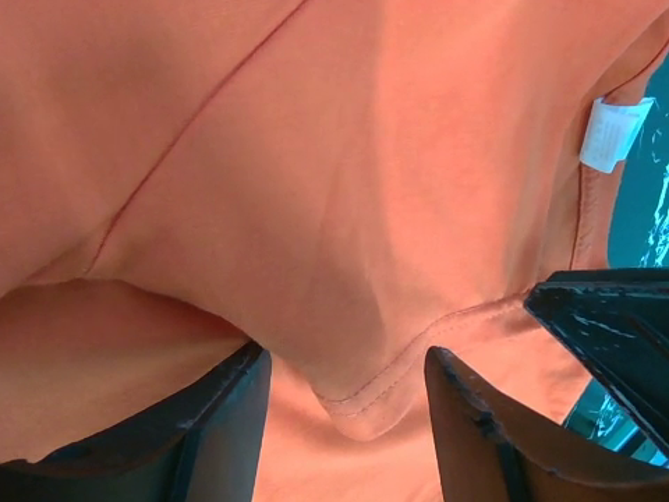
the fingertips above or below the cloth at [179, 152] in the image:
Below.
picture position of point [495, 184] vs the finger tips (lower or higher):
Higher.
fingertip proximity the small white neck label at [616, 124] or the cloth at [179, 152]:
The cloth.
